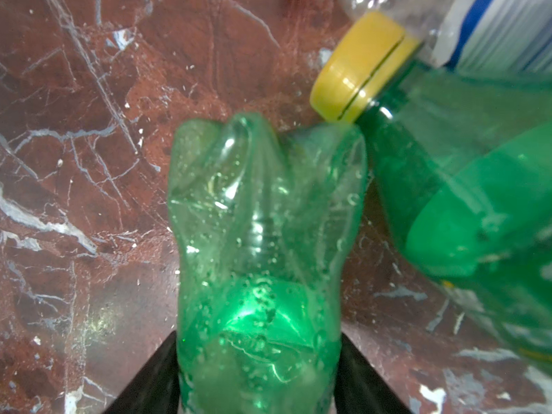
[request] how far apart the point at 68,171 and the point at 396,42
Answer in centimetres. Return JSON.
[reply] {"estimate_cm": 17.3}
[request] What's the depth of the point at 467,365 in this frame? Answer in centimetres. Return JSON.
[reply] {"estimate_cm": 11.3}
[request] Which has the larger distance to the camera, the point at 332,378 or the point at 458,381? Return JSON.
[reply] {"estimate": "point at 458,381"}
[request] Looking at this photo, what's the depth of the point at 68,171? Answer in centimetres. Return JSON.
[reply] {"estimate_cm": 13.1}
[request] Which would the camera see as farther away: the point at 84,396 or the point at 396,42? Return JSON.
[reply] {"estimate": "point at 84,396"}
[request] Where along the depth axis is the point at 0,120, counting from the camera? Answer in centimetres. Return JSON.
[reply] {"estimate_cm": 13.5}
[request] What is the distance between the point at 458,381 and the point at 332,378, measured point to point? Answer in centimetres. Return JSON.
[reply] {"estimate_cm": 8.2}
[request] Can you estimate how far the point at 84,396 is from the point at 467,365? Answer in centimetres. Return JSON.
[reply] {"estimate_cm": 22.6}
